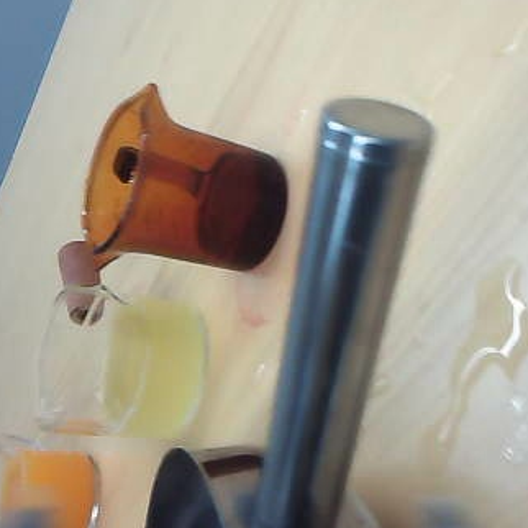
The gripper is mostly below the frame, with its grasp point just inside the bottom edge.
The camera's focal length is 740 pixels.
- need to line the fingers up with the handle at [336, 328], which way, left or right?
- right
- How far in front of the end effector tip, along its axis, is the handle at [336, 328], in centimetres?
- 4 centimetres
